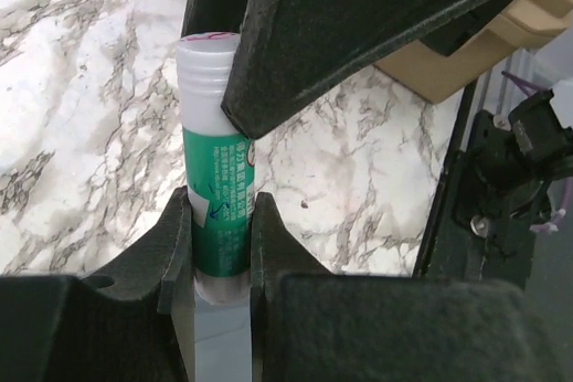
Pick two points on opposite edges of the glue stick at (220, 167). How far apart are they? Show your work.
Physical size: about 1.8 cm
Edge pixels: (187, 171), (253, 165)
Apparent size = sqrt((253 - 187)^2 + (171 - 165)^2) = 66 px
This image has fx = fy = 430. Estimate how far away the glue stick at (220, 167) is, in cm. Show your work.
Depth = focal length * physical size / apparent size = 430 * 1.8 / 66 = 11.7 cm
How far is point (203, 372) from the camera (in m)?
0.08
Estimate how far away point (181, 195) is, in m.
0.13
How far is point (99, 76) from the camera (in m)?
0.46
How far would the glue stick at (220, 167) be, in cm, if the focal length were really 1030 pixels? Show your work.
Depth = focal length * physical size / apparent size = 1030 * 1.8 / 66 = 28.1 cm
